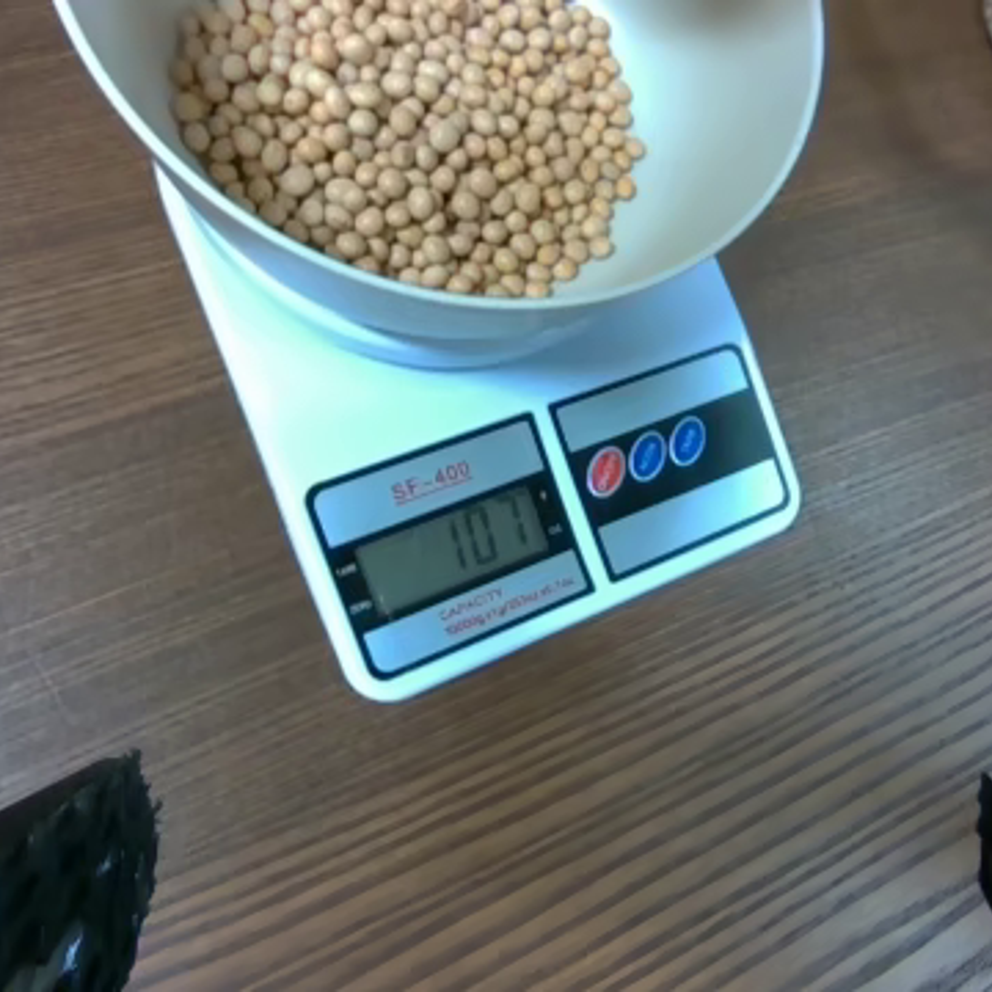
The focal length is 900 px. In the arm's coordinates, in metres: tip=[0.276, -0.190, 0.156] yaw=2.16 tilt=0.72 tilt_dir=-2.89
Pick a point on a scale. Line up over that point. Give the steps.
Scale: pixel (516, 480)
Spot straight below the gripper: (418, 739)
Error right in the image ≈ 0.022 m
Error up in the image ≈ 0.073 m
Image right, in the arm's axes = (cos(yaw), sin(yaw)) = (cos(2.16), sin(2.16)) = (-0.556, 0.831)
Image up, in the arm's axes = (-sin(yaw), cos(yaw)) = (-0.831, -0.556)
Move = error right × image right + error up × image up = 0.022 × (-0.556, 0.831) + 0.073 × (-0.831, -0.556) = (-0.073, -0.022) m
New position = tip + move = (0.276, -0.190) + (-0.073, -0.022) = (0.203, -0.212) m
Distance to move = √((-0.073)² + (-0.022)²) = 0.076 m
Already lined up (within 0.02 m)? 0.076 ≥ 0.02, so no
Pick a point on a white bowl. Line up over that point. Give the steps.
White bowl: pixel (726, 56)
Spot straight below the gripper: (418, 739)
Error right in the image ≈ 0.065 m
Error up in the image ≈ 0.180 m
Image right, in the arm's axes = (cos(yaw), sin(yaw)) = (cos(2.16), sin(2.16)) = (-0.556, 0.831)
Image up, in the arm's axes = (-sin(yaw), cos(yaw)) = (-0.831, -0.556)
Move = error right × image right + error up × image up = 0.065 × (-0.556, 0.831) + 0.180 × (-0.831, -0.556) = (-0.186, -0.046) m
New position = tip + move = (0.276, -0.190) + (-0.186, -0.046) = (0.090, -0.236) m
Distance to move = √((-0.186)² + (-0.046)²) = 0.192 m
Already lined up (within 0.02 m)? 0.192 ≥ 0.02, so no
